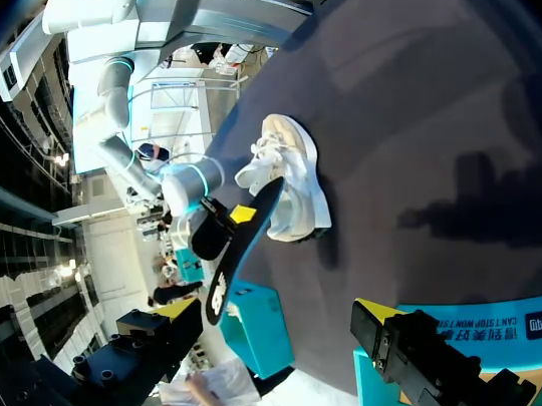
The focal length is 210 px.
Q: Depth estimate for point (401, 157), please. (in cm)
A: 27.5
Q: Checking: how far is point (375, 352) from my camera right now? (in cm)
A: 7.3
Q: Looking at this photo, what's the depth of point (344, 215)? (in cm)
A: 38.4
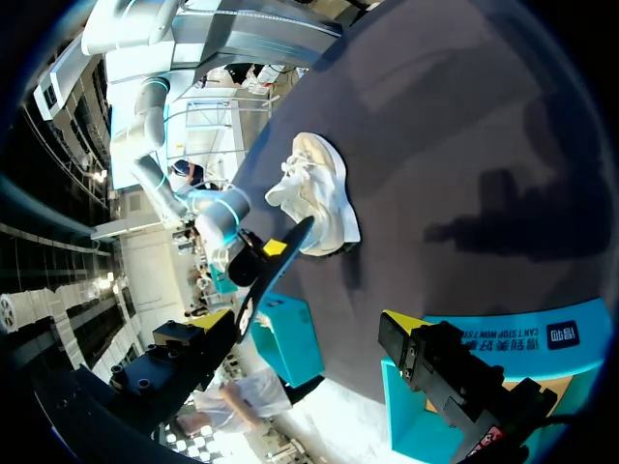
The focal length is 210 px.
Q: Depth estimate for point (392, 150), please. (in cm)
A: 31.5
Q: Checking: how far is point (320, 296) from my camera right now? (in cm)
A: 57.8
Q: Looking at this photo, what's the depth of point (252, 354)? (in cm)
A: 488.7
